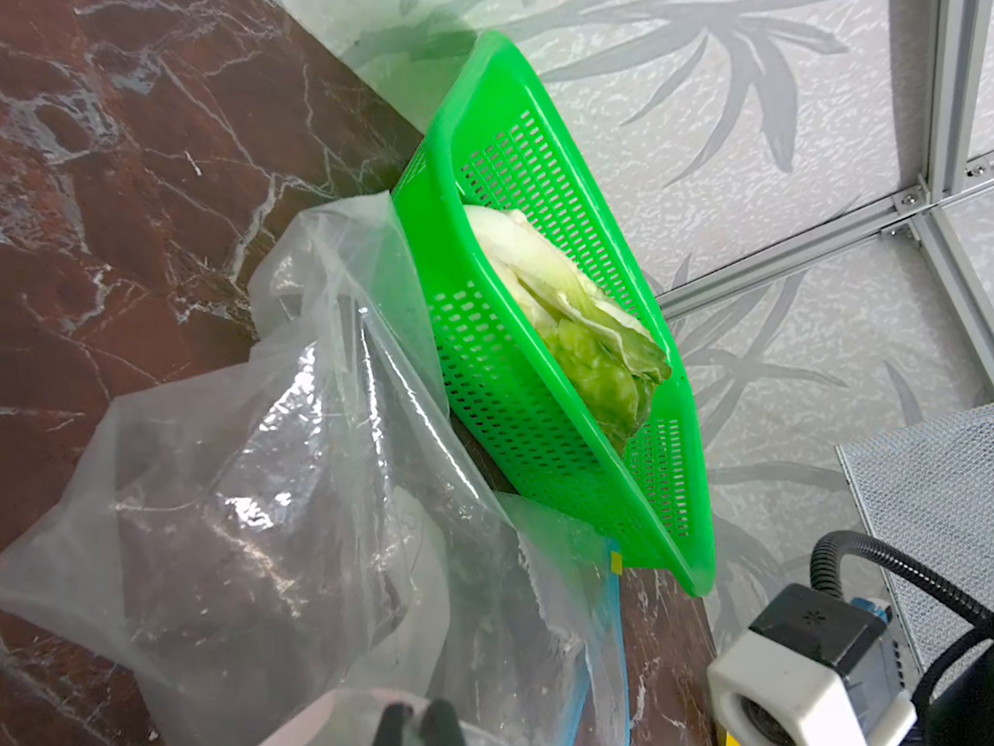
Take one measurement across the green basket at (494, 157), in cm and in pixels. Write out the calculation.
True size ≈ 31.3 cm
Edge pixels: (436, 113), (657, 567)
Size in the image = √((657 - 436)² + (567 - 113)²) = 505 px
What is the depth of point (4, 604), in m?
0.174
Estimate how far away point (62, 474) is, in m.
0.197
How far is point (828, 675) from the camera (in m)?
0.164
